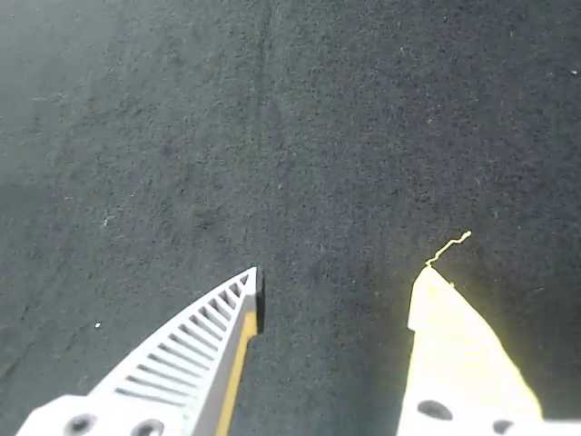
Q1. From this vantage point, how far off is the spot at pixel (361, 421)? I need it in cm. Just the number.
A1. 15.0

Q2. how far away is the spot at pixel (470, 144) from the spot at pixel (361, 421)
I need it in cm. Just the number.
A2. 11.9

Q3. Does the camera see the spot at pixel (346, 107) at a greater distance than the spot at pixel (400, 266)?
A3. Yes

